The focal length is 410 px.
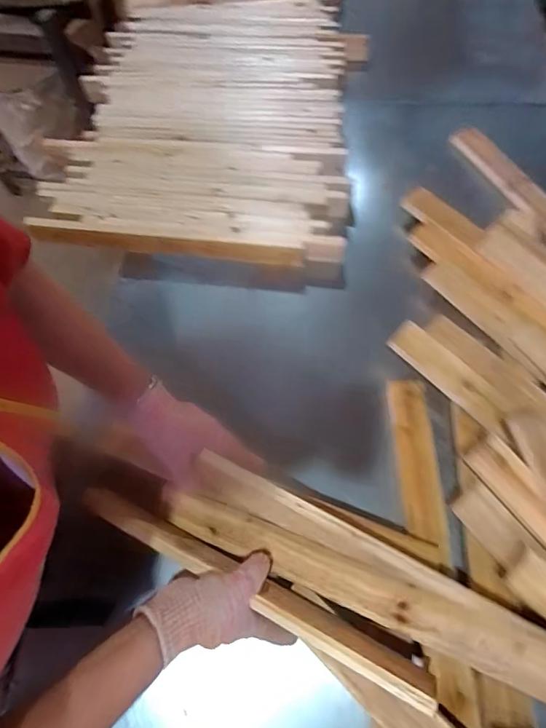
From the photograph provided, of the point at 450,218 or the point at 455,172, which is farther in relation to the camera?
the point at 455,172

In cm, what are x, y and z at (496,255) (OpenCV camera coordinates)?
(37.5, -18.2, 68.8)

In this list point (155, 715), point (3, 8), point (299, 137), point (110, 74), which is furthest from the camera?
point (3, 8)

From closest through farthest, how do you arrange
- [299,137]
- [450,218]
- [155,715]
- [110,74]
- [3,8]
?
[155,715], [450,218], [299,137], [110,74], [3,8]

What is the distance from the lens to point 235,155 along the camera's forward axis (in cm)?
82.4

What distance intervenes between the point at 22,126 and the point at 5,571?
5.631 ft

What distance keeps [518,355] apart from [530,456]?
0.585 ft

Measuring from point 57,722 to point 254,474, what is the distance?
0.28 metres

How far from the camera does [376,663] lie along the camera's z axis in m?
0.41

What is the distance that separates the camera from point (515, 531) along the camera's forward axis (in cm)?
48.3

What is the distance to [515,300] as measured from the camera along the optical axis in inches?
25.66

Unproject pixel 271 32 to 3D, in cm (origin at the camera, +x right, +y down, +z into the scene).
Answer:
(-0.3, -85.4, 105.4)

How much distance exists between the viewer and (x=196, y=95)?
935mm

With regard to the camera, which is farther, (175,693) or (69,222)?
(69,222)

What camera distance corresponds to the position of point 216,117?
888 mm

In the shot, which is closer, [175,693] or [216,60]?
[175,693]

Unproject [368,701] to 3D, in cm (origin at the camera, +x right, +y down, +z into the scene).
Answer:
(10.1, 35.6, 43.1)

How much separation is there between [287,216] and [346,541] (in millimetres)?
551

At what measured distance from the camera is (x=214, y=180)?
784 millimetres

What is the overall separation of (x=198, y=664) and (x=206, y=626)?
0.517ft

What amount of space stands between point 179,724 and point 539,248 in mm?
870

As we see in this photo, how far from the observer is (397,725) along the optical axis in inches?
16.46

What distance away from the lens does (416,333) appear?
59.9cm
